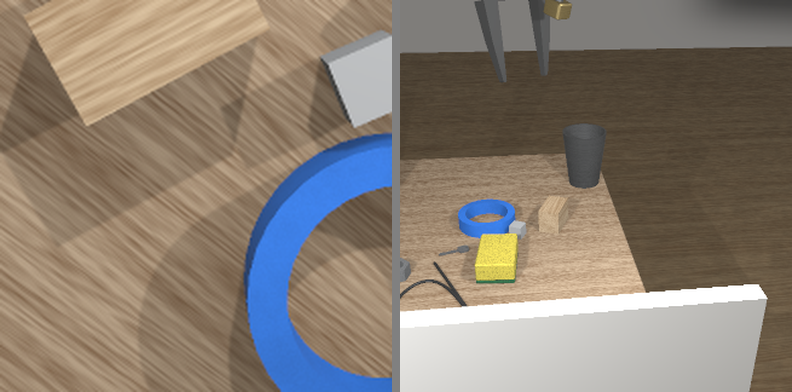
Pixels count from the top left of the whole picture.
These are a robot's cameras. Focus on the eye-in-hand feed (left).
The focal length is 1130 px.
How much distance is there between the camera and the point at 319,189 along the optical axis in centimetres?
36.0

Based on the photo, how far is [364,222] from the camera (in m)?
0.387

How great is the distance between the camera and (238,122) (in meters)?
0.380

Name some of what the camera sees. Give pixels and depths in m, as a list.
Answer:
- block [368, 78]: 0.354 m

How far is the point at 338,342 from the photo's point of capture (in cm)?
39.7

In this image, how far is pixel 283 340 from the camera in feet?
1.219
